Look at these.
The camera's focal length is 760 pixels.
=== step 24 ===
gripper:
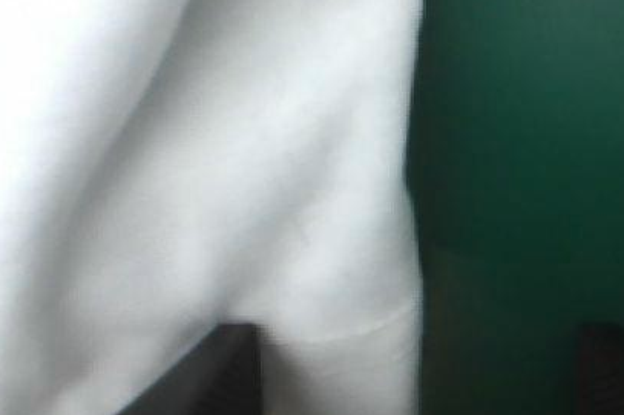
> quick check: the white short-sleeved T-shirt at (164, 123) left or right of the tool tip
left
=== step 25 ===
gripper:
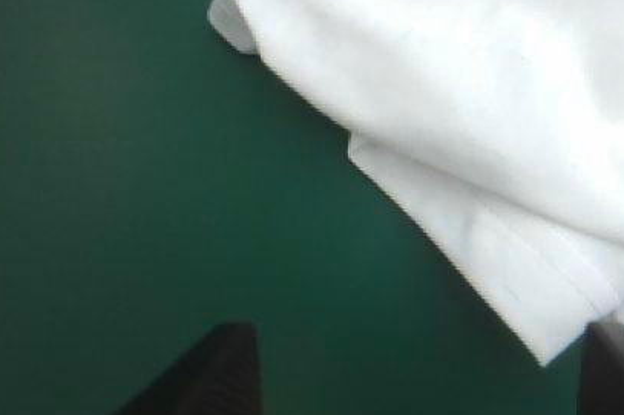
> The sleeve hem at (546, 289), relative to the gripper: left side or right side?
right
